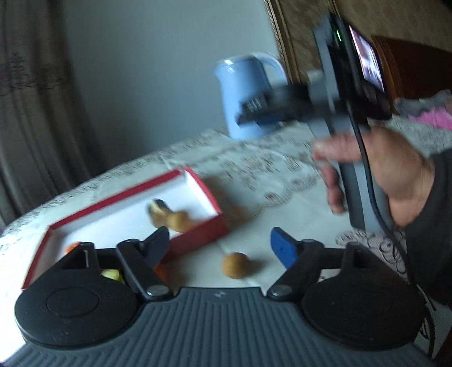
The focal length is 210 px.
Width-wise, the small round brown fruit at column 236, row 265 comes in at 28 mm.
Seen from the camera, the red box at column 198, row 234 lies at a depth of 230 mm.
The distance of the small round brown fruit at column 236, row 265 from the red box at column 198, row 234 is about 66 mm.
